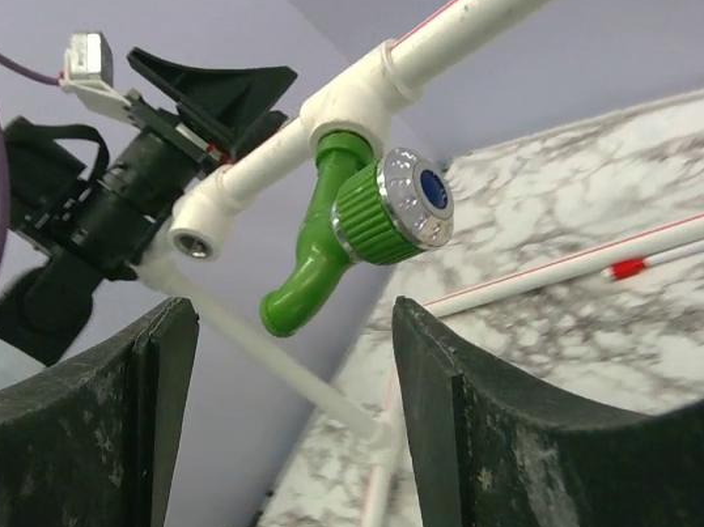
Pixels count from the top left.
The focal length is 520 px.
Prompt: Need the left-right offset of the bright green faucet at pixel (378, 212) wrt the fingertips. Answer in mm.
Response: Right by 29 mm.

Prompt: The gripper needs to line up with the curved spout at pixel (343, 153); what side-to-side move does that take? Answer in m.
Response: Right by 0.02 m.

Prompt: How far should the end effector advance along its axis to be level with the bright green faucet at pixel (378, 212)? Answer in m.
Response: Around 0.04 m.

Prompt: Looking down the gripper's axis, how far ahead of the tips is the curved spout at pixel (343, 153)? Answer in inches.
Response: Around 4 in.

